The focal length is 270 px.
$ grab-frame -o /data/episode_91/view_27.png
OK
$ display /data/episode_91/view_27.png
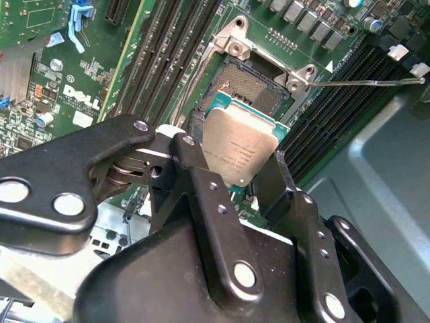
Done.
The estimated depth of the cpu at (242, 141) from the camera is 0.144 m.
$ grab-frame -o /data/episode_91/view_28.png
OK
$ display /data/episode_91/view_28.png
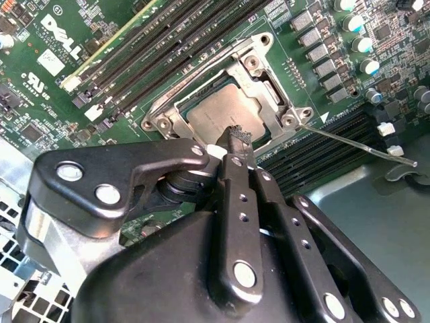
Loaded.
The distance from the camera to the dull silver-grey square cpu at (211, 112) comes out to 0.171 m.
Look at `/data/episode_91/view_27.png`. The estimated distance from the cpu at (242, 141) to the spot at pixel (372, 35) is 0.105 m.
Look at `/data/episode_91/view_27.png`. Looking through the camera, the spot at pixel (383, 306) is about 0.086 m away.
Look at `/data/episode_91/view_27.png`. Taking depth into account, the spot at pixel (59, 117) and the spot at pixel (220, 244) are 0.187 m apart.
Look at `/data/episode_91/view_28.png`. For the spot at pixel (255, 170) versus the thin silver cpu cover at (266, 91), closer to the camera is the spot at pixel (255, 170).
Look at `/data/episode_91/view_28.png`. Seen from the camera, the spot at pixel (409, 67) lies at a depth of 0.163 m.
